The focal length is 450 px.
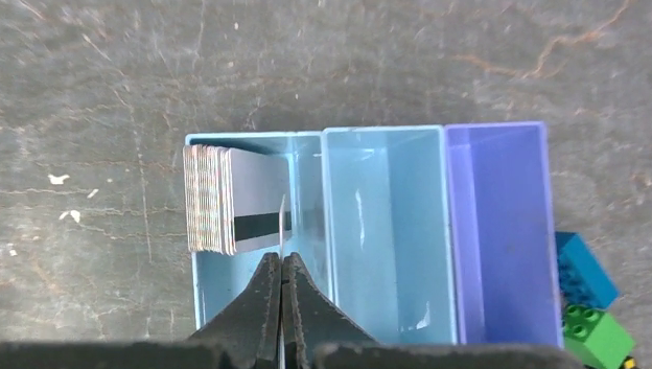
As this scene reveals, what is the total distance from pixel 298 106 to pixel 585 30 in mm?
266

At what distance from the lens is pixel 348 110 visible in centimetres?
33.5

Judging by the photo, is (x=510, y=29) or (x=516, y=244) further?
(x=510, y=29)

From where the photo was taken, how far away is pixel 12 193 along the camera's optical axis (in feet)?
0.854

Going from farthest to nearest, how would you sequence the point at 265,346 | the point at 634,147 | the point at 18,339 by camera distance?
1. the point at 634,147
2. the point at 18,339
3. the point at 265,346

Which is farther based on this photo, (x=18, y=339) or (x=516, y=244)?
(x=516, y=244)

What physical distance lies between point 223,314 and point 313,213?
21.0 centimetres

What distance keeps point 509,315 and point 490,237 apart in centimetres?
5.7

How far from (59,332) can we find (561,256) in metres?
0.359

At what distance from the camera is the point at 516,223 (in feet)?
1.061

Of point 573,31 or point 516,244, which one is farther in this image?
point 573,31

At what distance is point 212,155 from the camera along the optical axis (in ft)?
0.736

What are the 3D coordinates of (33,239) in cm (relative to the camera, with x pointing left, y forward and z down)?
(18.1, 26.2, 3.4)

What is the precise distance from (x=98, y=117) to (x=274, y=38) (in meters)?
0.130

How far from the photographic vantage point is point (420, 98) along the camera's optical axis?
0.355 meters

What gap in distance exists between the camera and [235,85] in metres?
0.310

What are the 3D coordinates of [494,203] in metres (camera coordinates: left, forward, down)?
(-0.122, 0.340, 0.014)

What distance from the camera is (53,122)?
27.1cm

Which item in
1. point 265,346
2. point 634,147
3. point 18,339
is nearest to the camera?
point 265,346

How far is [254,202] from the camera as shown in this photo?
0.814 feet

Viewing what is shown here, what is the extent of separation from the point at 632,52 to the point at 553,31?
0.085m

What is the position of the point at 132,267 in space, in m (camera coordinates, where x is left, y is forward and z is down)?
(0.126, 0.280, 0.053)

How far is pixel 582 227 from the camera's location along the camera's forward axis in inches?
15.67
